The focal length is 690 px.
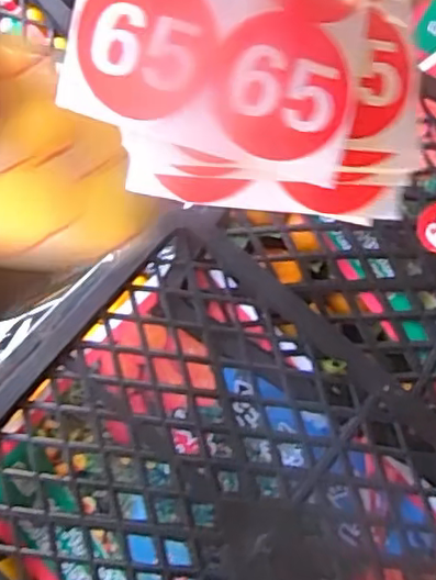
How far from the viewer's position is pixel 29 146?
0.336 m

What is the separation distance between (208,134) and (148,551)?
469 millimetres

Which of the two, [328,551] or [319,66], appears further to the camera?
[328,551]

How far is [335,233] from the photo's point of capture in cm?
66.2

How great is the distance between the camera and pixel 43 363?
0.619 m

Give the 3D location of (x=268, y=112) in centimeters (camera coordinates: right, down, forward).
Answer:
(1.8, -6.4, 24.1)

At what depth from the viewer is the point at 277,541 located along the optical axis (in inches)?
24.45

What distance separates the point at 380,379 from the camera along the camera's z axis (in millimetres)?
637

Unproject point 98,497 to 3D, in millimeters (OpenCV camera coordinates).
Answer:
(-108, 181, 642)

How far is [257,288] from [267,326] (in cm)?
3.6

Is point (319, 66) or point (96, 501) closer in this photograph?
point (319, 66)

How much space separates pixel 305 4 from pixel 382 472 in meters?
0.486

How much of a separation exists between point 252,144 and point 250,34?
39mm

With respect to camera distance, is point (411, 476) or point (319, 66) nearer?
point (319, 66)

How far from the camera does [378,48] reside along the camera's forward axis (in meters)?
0.252

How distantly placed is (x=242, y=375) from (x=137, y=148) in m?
0.411

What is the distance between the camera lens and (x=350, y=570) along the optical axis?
2.069ft

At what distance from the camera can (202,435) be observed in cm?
62.2

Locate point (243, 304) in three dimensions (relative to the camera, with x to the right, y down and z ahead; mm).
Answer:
(23, 11, 644)

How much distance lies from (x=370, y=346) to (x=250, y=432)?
0.133m

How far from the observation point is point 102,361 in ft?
2.133
